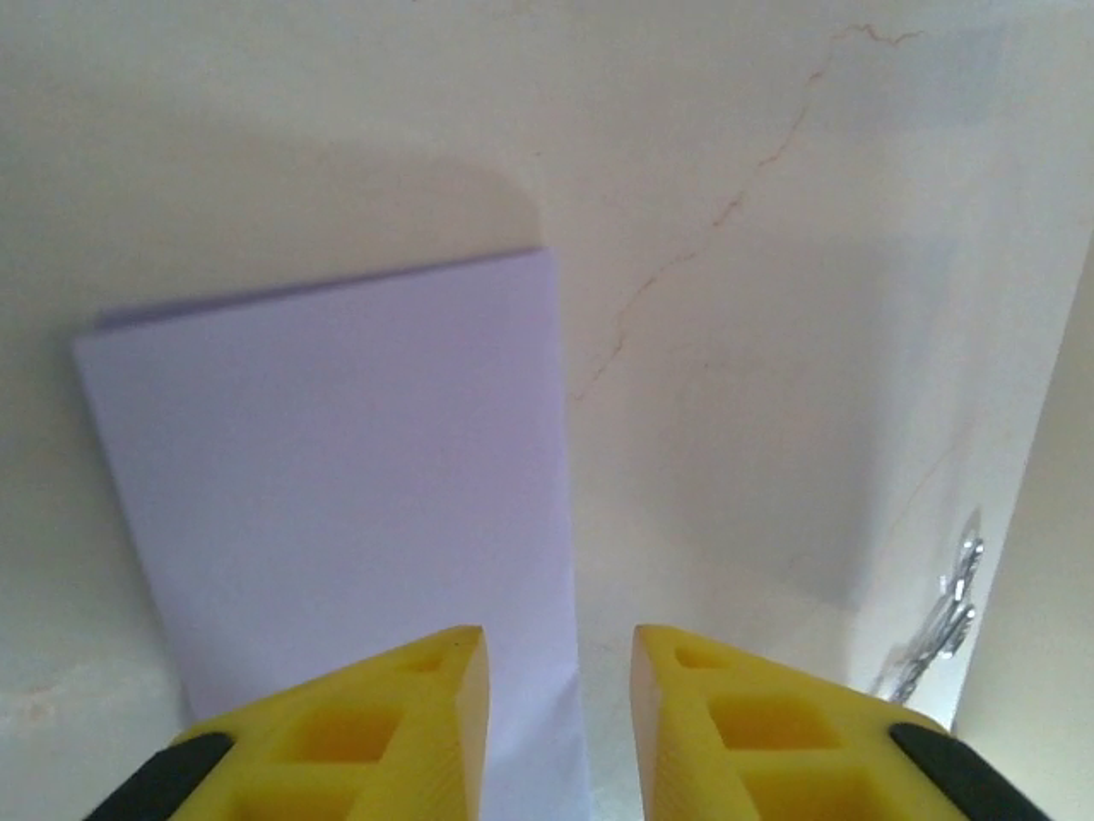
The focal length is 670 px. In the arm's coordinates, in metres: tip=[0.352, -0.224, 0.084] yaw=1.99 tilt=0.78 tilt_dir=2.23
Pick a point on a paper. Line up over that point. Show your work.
Paper: pixel (342, 481)
Going straight down, the gripper lands at: (337, 517)
Error right in the image ≈ 0.001 m
Error up in the image ≈ 0.008 m
Image right, in the arm's axes = (cos(yaw), sin(yaw)) = (cos(1.99), sin(1.99)) = (-0.407, 0.913)
Image up, in the arm's axes = (-sin(yaw), cos(yaw)) = (-0.913, -0.407)
Move = error right × image right + error up × image up = 0.001 × (-0.407, 0.913) + 0.008 × (-0.913, -0.407) = (-0.008, -0.002) m
Target = tip + move = (0.352, -0.224) + (-0.008, -0.002) = (0.344, -0.226) m
Distance to move = √((-0.008)² + (-0.002)²) = 0.008 m
Lined up already (within 0.02 m)? 0.008 < 0.02, so yes
